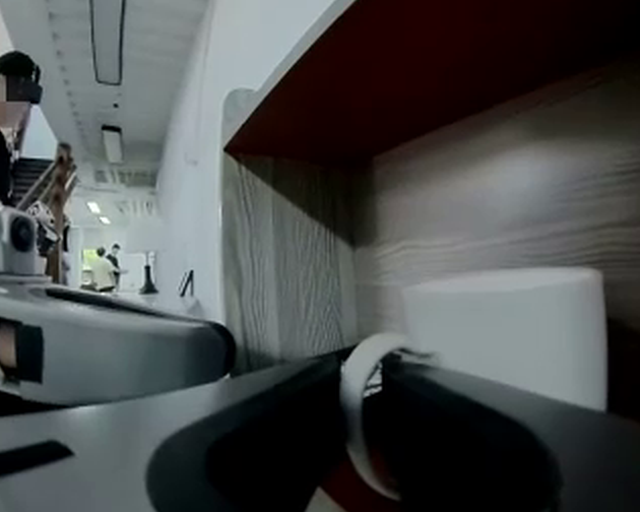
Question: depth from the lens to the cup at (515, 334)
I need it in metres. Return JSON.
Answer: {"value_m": 0.087}

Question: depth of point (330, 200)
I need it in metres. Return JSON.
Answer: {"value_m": 0.299}

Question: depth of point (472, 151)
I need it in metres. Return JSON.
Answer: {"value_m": 0.188}

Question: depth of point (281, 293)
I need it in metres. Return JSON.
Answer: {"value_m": 0.271}

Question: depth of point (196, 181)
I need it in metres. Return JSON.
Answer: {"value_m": 1.228}

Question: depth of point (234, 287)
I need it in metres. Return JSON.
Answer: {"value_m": 0.250}

